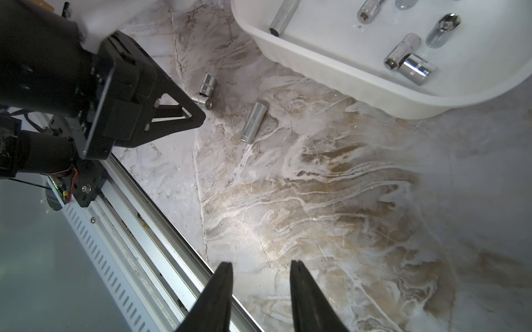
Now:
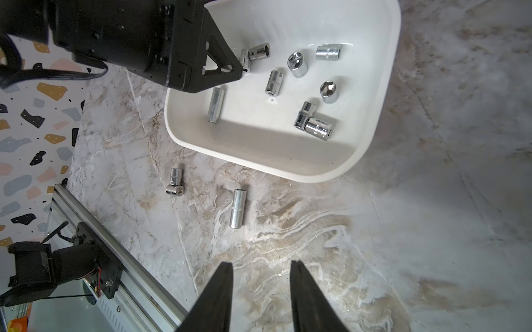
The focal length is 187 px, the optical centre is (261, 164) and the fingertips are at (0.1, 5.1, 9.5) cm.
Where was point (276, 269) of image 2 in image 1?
[312, 213]
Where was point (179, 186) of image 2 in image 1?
[209, 98]
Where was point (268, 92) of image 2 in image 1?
[361, 14]
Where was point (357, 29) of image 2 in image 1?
out of view
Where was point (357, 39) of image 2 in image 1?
out of view
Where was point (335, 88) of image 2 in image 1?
[456, 25]
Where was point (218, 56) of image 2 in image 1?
out of view
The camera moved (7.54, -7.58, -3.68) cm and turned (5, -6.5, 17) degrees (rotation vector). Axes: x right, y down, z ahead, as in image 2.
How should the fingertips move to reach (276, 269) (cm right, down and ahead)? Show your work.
In image 1: (312, 213)
Lens distortion: small
Corrected for the turn = (312, 213) rotated by (-5, 6.5, -17) degrees = (353, 212)
Parallax in x = 353 - 276 = 77 px
Pixels from centre = 353 - 261 = 92 px
Depth = (focal length * move right - pixels from centre * move ahead) / parallax = (187 * 7.54 - 92 * (-3.68)) / 77 = (1409.98 - (-338.56)) / 77 = 1748.54 / 77 = 22.7 cm
Right of the camera ~ 1.8 cm
Down from the camera ~ 11.9 cm
From the fingertips = (right, down, depth) - fingertips = (1.8, 11.9, 22.7) - (0.1, 5.1, 9.5) = (1.7, 6.8, 13.2) cm
Would closing now pinch that exact spot? no
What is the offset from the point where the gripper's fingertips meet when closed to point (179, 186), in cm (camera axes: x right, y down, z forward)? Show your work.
In image 1: (209, 98)
Lens distortion: small, but non-square pixels can throw off triangulation
Depth by eye ~ 30.7 cm
Right of the camera ~ -13.5 cm
Down from the camera ~ 3.3 cm
From the fingertips = (right, down, depth) - fingertips = (-13.5, 3.3, 30.7) - (0.1, 5.1, 9.5) = (-13.6, -1.8, 21.2) cm
Would closing now pinch that exact spot? no
